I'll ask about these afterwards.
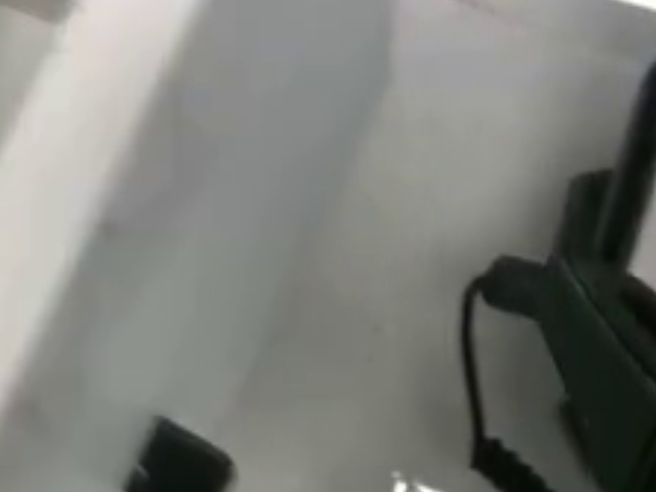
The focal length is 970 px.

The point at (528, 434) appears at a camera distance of 21.9 in.
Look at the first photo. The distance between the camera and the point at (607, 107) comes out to 25.7 in.
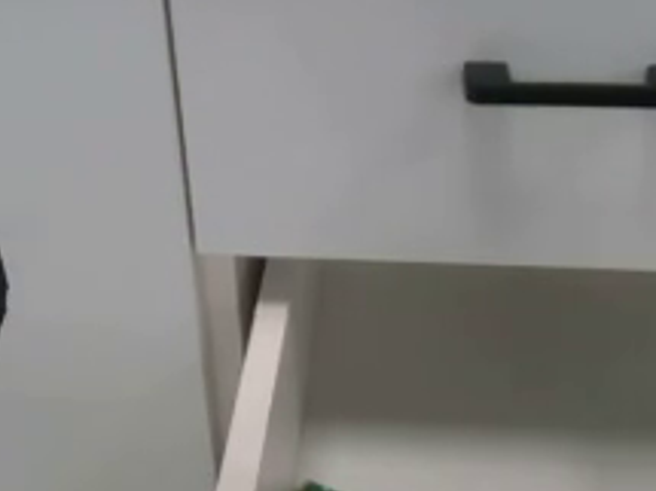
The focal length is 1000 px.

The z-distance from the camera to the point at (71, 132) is 20.0 in.
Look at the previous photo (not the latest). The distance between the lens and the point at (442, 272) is 25.7 in.
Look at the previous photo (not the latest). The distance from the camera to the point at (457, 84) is 26.1 in.
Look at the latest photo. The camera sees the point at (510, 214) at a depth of 20.3 in.
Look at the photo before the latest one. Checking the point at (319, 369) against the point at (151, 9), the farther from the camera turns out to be the point at (319, 369).
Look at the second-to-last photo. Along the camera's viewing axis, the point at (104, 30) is 6.5 in out.
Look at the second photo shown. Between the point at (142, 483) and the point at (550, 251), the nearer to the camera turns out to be the point at (550, 251).
